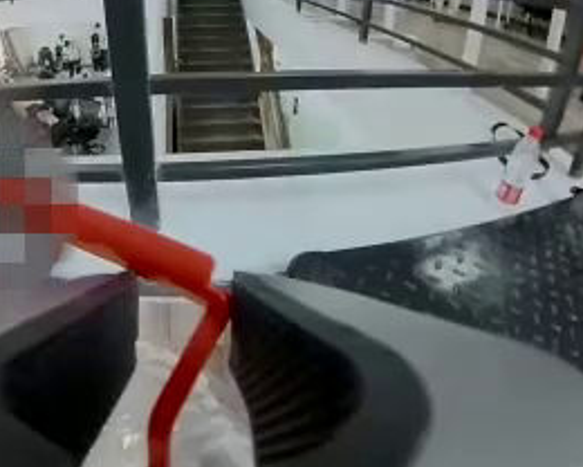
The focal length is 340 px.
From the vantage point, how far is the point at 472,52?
58.39 inches

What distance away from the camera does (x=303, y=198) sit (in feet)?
2.70

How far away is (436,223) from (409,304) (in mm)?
313

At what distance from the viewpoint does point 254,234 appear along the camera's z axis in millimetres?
721

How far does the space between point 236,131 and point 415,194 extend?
12.809 ft

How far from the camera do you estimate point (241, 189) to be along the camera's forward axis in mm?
822

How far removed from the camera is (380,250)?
621 mm

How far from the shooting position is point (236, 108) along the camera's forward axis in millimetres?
4580

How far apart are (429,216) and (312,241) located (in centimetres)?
28.8

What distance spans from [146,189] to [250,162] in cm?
20.3

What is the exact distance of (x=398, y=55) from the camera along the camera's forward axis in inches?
82.20

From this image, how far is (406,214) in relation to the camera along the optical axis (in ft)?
2.68

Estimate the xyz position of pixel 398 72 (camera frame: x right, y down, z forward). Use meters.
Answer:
(0.211, -0.279, 0.600)

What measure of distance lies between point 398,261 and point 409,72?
1.097 ft

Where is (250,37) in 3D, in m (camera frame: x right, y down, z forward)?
(-0.526, -3.057, 4.793)

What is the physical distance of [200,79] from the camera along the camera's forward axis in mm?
503

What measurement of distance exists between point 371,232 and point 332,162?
17.4 centimetres

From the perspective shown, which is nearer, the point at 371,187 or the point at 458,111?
the point at 371,187

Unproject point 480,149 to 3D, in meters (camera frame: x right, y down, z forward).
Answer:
(0.451, -0.167, 0.791)
